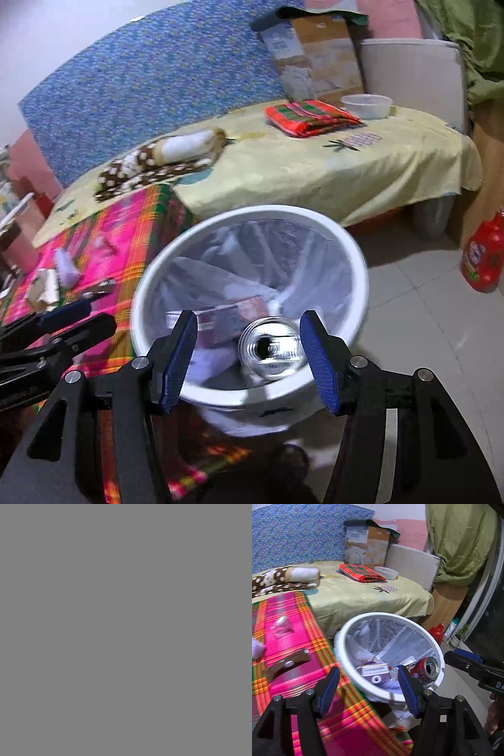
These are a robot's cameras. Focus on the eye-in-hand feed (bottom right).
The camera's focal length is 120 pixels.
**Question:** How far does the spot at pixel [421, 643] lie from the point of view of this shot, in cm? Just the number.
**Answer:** 31.7

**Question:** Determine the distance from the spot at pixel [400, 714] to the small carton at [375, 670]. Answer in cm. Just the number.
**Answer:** 10.8

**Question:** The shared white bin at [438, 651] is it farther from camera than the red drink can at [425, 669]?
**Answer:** Yes.

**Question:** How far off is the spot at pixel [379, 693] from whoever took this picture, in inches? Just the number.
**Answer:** 6.0

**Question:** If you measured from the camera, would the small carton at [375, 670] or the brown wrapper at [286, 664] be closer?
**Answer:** brown wrapper

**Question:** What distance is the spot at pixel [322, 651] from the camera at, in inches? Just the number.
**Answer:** 7.4

